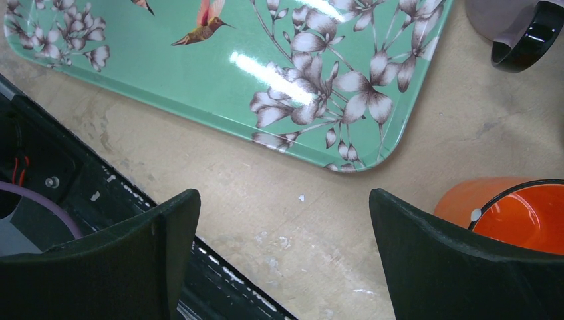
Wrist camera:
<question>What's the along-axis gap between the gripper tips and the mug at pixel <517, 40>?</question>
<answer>3.2 inches along the approach axis.</answer>
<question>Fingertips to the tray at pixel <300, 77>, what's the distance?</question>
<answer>Roughly 5.8 inches.</answer>
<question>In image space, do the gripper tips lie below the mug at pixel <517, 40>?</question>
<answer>Yes.</answer>
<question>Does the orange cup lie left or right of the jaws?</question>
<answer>For the orange cup, it's right.</answer>
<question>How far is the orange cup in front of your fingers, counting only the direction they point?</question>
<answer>The orange cup is 1.3 inches ahead.</answer>
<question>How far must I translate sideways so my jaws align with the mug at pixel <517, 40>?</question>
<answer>Should be 5.4 inches to the right.</answer>
